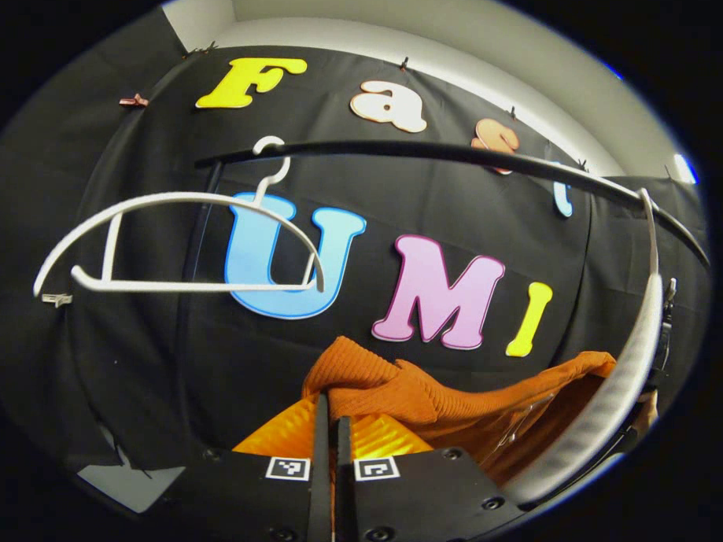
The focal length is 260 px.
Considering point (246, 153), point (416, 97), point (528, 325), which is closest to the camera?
point (246, 153)

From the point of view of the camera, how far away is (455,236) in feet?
2.12

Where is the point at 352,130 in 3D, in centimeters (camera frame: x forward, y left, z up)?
(58.7, 1.4, 43.2)

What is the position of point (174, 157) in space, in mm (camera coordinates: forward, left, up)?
(485, 504, 367)

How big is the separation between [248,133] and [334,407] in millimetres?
708

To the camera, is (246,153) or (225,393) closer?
(246,153)

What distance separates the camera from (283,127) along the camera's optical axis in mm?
547

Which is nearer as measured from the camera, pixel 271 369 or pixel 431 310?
pixel 271 369

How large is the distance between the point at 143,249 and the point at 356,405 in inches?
27.32

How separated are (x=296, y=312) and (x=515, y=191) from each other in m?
0.80

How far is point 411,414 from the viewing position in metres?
0.12

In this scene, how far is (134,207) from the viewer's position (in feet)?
0.39

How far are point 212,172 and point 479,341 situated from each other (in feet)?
2.57

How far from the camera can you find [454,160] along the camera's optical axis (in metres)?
0.18

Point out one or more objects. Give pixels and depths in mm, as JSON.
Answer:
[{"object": "rail", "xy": [459, 155], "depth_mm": 171}]

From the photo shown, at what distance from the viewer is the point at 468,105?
67.1 cm

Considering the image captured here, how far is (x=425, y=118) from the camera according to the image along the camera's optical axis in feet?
2.09

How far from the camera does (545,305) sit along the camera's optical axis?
2.360 feet
